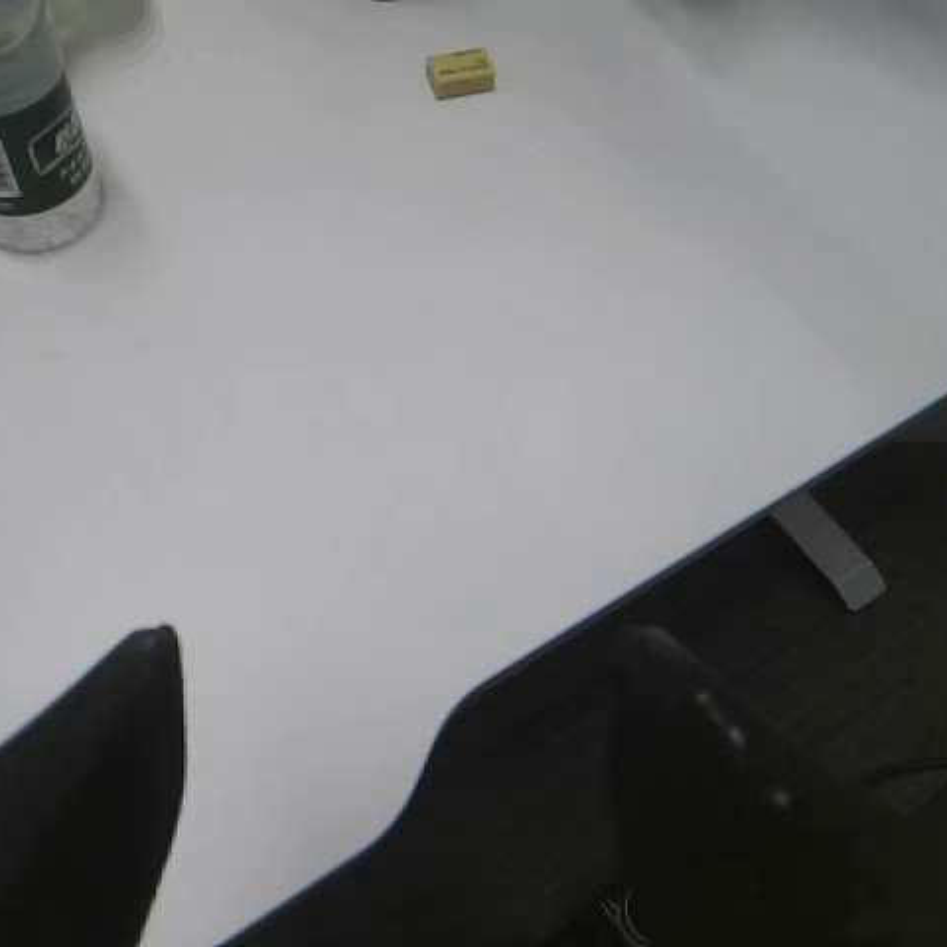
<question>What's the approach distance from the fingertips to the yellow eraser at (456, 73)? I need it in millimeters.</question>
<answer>429 millimeters</answer>
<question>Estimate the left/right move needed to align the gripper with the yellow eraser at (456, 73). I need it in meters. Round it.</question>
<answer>right 0.04 meters</answer>
